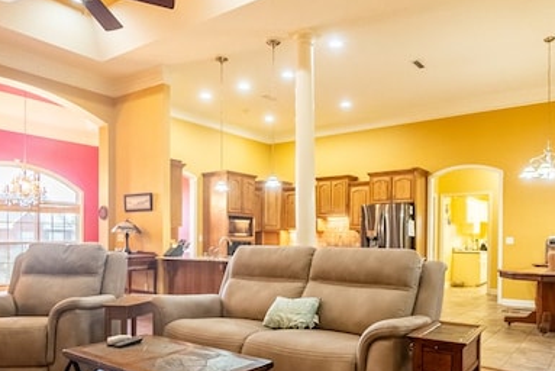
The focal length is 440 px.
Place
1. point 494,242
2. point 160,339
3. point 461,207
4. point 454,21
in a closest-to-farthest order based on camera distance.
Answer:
1. point 160,339
2. point 454,21
3. point 494,242
4. point 461,207

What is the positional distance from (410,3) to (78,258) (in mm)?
3973

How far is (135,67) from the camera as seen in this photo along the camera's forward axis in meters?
6.50

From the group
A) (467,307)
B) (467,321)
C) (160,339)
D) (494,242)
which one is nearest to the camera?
(160,339)

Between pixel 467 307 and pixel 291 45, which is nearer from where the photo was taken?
pixel 291 45

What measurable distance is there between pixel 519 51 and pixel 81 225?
992cm

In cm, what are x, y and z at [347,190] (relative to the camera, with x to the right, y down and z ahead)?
(143, 11, 875)

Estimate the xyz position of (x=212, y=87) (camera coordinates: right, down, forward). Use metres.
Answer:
(-1.04, -1.58, 7.37)

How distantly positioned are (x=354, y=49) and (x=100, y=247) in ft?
12.3

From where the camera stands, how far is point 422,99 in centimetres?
766

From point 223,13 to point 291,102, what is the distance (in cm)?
339

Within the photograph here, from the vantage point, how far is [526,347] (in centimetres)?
438

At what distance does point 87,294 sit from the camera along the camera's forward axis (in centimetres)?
394

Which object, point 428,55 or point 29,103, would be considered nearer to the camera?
point 428,55

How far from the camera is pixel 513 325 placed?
542cm

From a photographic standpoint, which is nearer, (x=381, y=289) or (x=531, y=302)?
(x=381, y=289)

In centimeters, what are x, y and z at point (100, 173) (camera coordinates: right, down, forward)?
(-275, -17, 713)

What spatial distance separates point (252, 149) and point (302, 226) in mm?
5354

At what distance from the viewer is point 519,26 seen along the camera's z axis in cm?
484

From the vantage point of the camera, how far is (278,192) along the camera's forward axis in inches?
374

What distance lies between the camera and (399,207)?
777cm

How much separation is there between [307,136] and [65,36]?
3453 mm

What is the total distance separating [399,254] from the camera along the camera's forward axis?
3.04 metres
